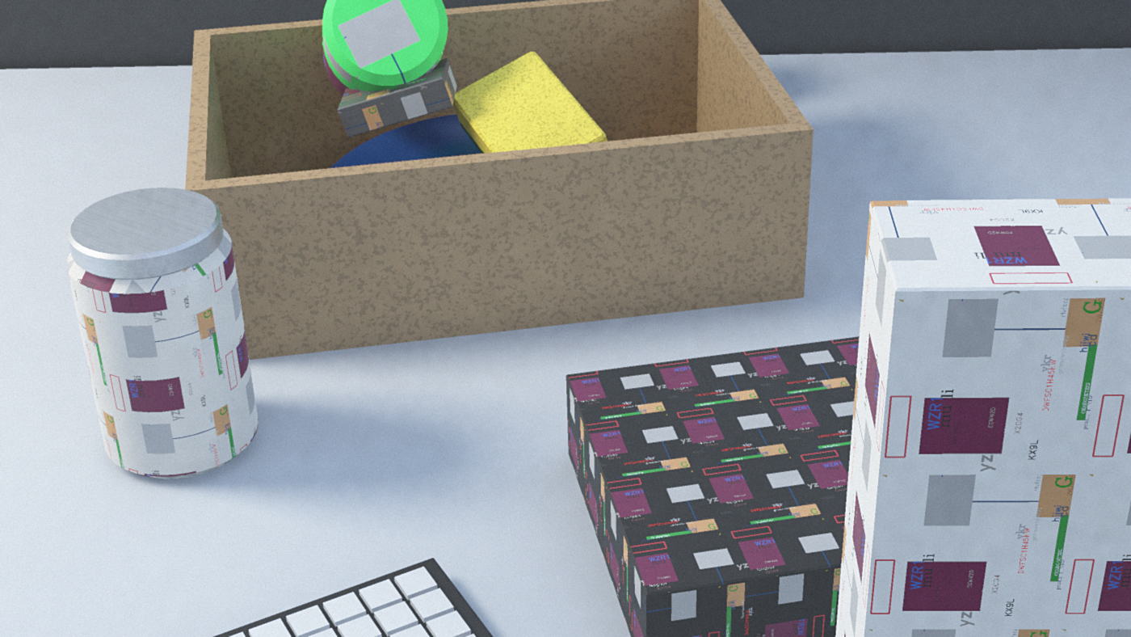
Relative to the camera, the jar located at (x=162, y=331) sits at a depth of 866 millimetres.
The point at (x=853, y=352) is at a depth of 913 millimetres.
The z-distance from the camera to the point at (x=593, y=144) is 1000 millimetres.
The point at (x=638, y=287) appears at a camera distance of 1047 millimetres.
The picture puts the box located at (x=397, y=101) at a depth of 1084 millimetres.
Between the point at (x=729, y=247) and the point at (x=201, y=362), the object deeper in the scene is the point at (x=729, y=247).
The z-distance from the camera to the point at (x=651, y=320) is 1053 millimetres.
